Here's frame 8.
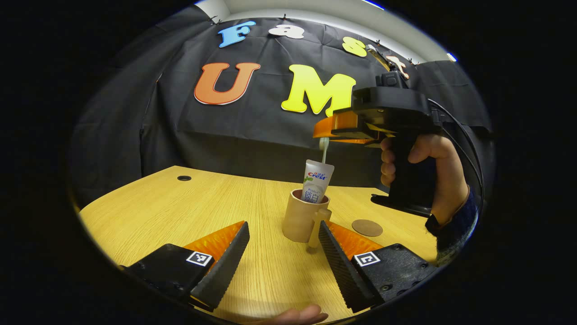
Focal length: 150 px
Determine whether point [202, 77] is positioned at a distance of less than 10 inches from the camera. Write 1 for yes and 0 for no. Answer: 0
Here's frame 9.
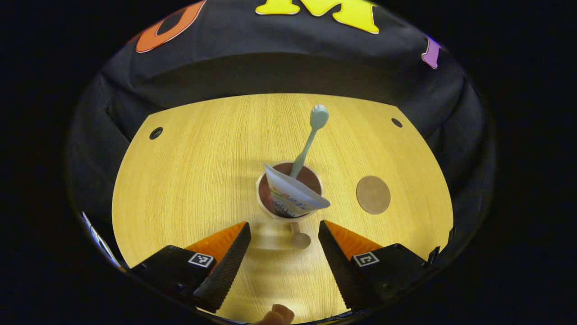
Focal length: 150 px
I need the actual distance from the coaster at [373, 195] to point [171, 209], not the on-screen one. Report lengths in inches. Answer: 17.4
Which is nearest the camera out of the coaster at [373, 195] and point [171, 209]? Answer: point [171, 209]
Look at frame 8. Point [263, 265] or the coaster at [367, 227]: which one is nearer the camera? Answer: point [263, 265]
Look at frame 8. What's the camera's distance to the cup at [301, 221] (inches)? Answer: 8.7
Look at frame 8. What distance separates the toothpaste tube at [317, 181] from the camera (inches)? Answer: 8.2
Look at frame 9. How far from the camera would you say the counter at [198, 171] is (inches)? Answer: 10.9
